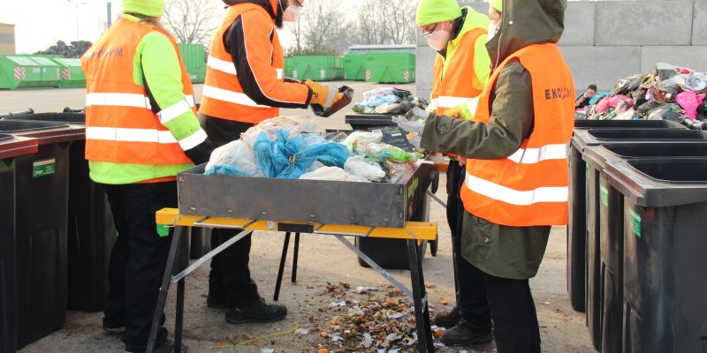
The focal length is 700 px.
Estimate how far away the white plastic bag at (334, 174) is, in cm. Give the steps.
Edges: (299, 177), (369, 181)
Actual span ≈ 30.2 cm
Span in the image = sqrt((369 - 299)^2 + (181 - 177)^2) = 70 px
Distance = focal length * actual span / span in the image = 700 * 30.2 / 70 = 302.0 cm
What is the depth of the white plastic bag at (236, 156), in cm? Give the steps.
Edges: (204, 173), (262, 175)
Actual span ≈ 26.4 cm
Span in the image = sqrt((262 - 204)^2 + (175 - 173)^2) = 58 px
Distance = focal length * actual span / span in the image = 700 * 26.4 / 58 = 318.6 cm
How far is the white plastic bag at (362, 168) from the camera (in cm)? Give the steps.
Edges: (345, 161), (385, 176)
Actual span ≈ 18.8 cm
Span in the image = sqrt((385 - 345)^2 + (176 - 161)^2) = 43 px
Distance = focal length * actual span / span in the image = 700 * 18.8 / 43 = 306.0 cm
